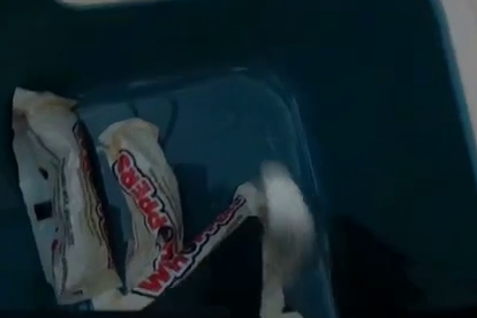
Operator: Measuring x from the photo's centre, increasing to the left, is the packet @ (136, 158)'s horizontal error positive or negative?
(A) negative
(B) positive
Robot: B
Operator: Seen through the back of a slide of this image, which side holds the packet @ (136, 158), left or right?
(A) left
(B) right
Robot: B
Operator: If the robot kept only the left half of the image, would the pale candy wrapper @ (52, 153) still be visible?
(A) no
(B) yes
Robot: B
Operator: Would the test x > width / 2 evaluate to true for the pale candy wrapper @ (52, 153)?
(A) yes
(B) no
Robot: B
